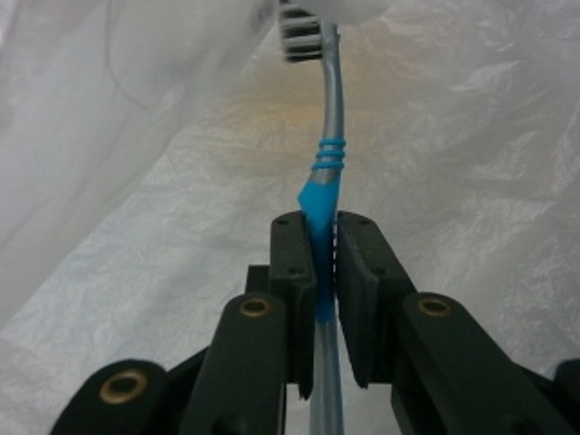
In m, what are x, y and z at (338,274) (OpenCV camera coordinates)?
(0.012, 0.014, 0.097)

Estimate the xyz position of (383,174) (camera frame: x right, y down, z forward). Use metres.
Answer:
(0.044, -0.020, 0.187)

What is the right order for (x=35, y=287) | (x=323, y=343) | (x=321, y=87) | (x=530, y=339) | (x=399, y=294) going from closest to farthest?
(x=399, y=294), (x=323, y=343), (x=530, y=339), (x=35, y=287), (x=321, y=87)

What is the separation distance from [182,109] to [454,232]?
154 mm

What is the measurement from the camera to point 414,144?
192 mm

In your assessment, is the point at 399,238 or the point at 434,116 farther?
the point at 434,116

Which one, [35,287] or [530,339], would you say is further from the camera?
[35,287]

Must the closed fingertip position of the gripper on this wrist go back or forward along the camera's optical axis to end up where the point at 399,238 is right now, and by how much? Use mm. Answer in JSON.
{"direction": "forward", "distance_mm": 61}

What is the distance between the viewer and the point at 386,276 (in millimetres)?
71

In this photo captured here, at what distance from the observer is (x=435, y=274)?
0.167 m

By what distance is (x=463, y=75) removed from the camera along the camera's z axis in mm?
205

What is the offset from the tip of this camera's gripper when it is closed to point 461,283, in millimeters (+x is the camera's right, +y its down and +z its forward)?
(63, 20, 51)

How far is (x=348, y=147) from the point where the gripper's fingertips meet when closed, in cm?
9.5

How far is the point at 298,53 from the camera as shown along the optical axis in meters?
0.112

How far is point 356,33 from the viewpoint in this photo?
22.9 centimetres

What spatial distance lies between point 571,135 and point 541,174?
0.094 ft

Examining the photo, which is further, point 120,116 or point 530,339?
point 120,116

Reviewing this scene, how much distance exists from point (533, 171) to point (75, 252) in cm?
21.9

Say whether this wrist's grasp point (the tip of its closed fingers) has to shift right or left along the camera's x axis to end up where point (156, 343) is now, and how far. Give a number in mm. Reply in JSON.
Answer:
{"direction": "left", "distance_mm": 65}

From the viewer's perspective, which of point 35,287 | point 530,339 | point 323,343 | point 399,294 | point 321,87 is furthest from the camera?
point 321,87

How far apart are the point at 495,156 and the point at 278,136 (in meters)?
0.105

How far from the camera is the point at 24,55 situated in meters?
0.220

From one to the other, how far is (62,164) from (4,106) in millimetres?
53

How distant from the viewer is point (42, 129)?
0.711 feet

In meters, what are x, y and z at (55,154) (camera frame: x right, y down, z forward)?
(-0.127, -0.034, 0.212)

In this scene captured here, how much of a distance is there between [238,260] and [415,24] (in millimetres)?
169

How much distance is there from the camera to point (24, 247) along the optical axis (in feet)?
0.625
